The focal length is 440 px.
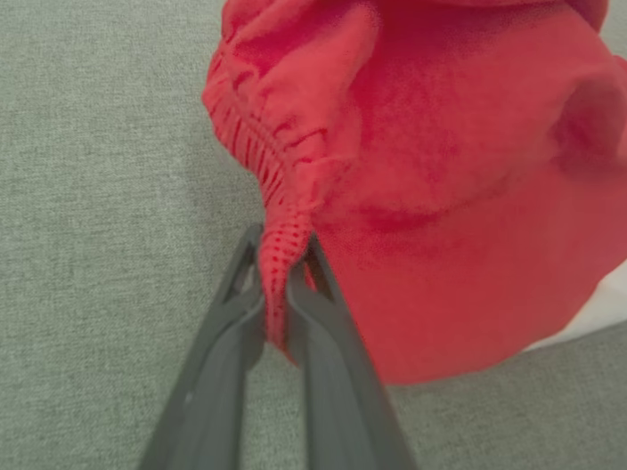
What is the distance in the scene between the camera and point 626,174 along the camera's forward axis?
0.768 feet

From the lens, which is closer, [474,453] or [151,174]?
[474,453]

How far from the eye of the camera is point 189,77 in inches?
8.42

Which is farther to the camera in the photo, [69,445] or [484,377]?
[484,377]

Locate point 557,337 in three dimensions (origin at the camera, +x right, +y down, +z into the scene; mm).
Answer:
(101, 43, 191)

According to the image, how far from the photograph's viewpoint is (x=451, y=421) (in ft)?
0.53

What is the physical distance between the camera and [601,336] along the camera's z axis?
0.20m

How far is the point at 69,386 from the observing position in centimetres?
13.5

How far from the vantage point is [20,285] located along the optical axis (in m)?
0.15

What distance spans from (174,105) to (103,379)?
0.417 ft

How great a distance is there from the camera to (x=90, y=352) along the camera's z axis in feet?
0.46

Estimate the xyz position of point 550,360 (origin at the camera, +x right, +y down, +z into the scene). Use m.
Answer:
(0.096, 0.051, 0.185)

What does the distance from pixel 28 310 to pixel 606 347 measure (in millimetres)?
231

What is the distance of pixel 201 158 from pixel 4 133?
3.39 inches

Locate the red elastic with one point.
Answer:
(284, 261)

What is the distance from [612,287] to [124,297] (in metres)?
0.21

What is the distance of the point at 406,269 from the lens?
0.18m
